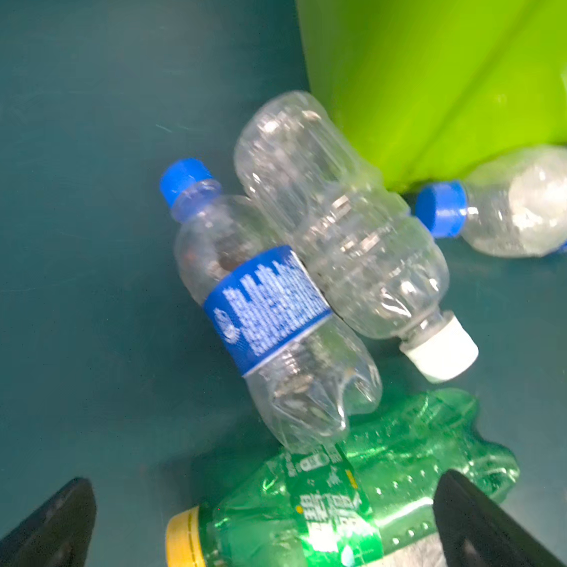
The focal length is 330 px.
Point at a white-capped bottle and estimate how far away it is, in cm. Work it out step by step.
Position in the image: (366, 248)
Opposite edges: (260, 109), (458, 373)
Apparent span = √((458 - 260)² + (373 - 109)²) = 330 px
Physical span ≈ 16.3 cm
Distance = focal length · physical span / apparent span = 330 · 16.3 / 330 = 16.3 cm
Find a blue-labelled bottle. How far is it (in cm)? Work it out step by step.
Position in the image: (303, 359)
Opposite edges: (184, 160), (345, 436)
Apparent span = √((345 - 184)² + (436 - 160)²) = 320 px
Physical span ≈ 15.5 cm
Distance = focal length · physical span / apparent span = 330 · 15.5 / 320 = 16.0 cm
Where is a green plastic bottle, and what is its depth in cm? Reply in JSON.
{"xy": [336, 505], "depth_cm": 13.6}
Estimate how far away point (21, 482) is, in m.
0.192
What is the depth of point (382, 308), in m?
0.165
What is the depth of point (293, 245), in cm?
17.4
